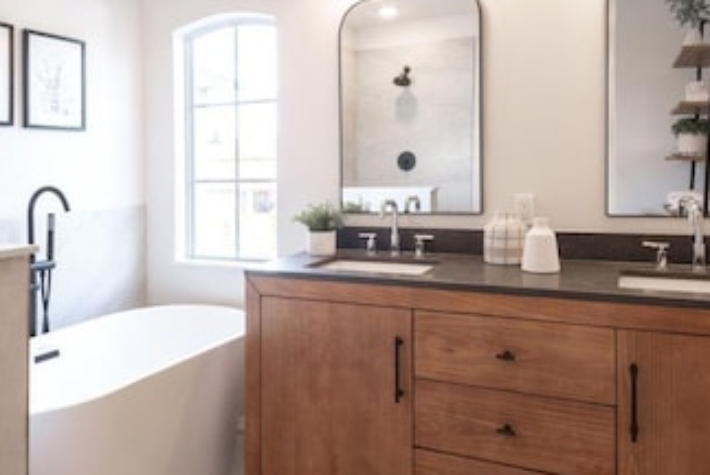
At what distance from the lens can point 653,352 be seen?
1.69 meters

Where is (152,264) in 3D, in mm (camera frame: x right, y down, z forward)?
(-1156, 146, 3280)

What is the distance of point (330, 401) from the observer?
2.10 metres

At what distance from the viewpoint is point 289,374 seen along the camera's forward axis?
215 centimetres

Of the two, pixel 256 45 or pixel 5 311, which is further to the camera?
pixel 256 45

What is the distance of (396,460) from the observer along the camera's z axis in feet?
6.61

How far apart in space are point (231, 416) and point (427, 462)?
920mm

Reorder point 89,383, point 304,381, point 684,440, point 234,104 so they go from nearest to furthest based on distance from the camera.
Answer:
point 684,440 < point 304,381 < point 89,383 < point 234,104

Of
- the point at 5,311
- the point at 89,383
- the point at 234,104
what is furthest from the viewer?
the point at 234,104

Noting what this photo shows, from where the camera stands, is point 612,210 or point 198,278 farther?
point 198,278

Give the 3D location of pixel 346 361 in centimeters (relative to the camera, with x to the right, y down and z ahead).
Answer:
(-4, 42, 206)

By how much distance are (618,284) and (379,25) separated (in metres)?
1.52

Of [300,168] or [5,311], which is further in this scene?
[300,168]

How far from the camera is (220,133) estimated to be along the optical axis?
3.19m

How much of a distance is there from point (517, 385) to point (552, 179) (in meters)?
0.93

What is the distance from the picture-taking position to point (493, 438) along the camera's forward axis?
1.88 metres

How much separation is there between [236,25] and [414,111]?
119 centimetres

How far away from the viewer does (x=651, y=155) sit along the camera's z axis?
2239 millimetres

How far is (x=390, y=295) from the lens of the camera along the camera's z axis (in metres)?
1.98

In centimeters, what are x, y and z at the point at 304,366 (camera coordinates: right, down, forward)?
(-19, 46, 213)

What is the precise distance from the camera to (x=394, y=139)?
266cm

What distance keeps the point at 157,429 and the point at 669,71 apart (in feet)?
7.46

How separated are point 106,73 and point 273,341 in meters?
1.81
